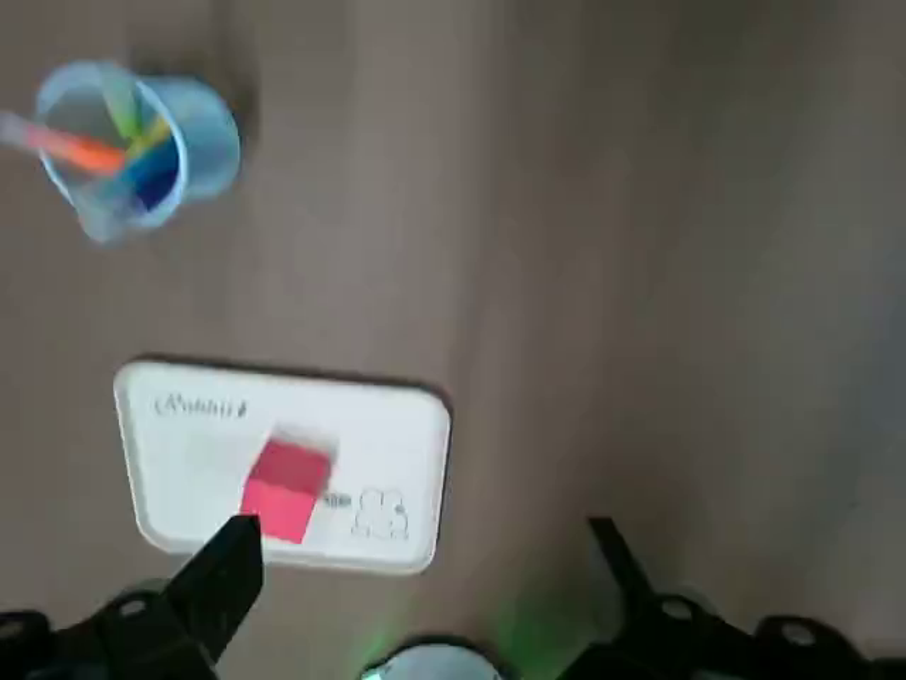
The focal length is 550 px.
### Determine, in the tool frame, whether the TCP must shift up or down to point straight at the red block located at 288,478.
Down

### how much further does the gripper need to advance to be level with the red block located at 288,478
31.4 cm

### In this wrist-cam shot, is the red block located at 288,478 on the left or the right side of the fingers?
Left

